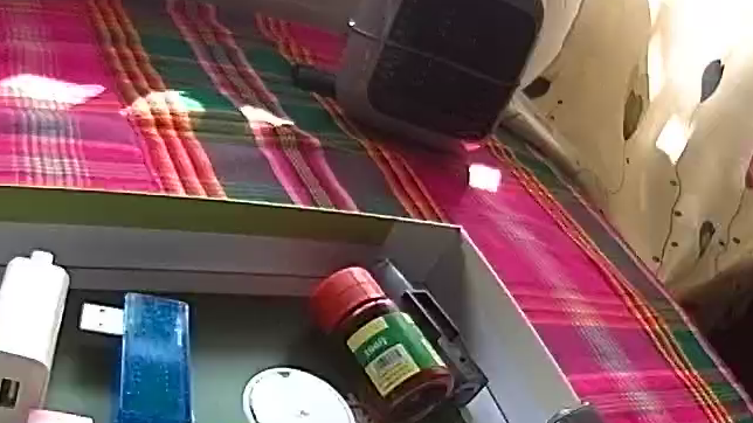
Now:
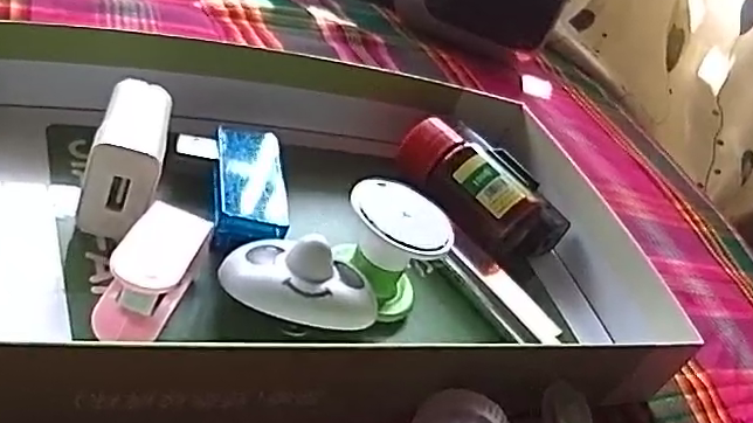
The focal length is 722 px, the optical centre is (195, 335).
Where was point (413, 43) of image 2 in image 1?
[354, 140]
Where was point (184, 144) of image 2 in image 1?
[88, 317]
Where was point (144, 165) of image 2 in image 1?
[32, 370]
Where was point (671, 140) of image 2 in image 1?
[626, 213]
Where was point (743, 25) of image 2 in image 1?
[704, 91]
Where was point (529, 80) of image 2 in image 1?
[476, 170]
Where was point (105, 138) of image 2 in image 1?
out of view
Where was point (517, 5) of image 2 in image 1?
[465, 94]
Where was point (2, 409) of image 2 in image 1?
out of view
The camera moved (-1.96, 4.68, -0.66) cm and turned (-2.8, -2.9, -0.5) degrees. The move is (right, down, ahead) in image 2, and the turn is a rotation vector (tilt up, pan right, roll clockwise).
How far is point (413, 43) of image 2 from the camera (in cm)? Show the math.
Same point in image 1: (354, 140)
Lens distortion: too large to triangulate
Depth by eye ~ 41.6 cm
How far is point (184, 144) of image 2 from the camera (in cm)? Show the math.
Same point in image 1: (88, 317)
Lens distortion: small
Corrected for the turn = (88, 317) rotated by (2.8, 2.9, 0.5) degrees = (125, 281)
Disparity in y = 281 - 144 = 137 px
Pixels from centre = 281 - 335 = -54 px
Depth = (focal length * move down - pixels from centre * move ahead) / disparity = (722 * 4.68 - (-54) * (-0.66)) / 137 = (3378.96 - 35.64) / 137 = 3343.32 / 137 = 24.4 cm
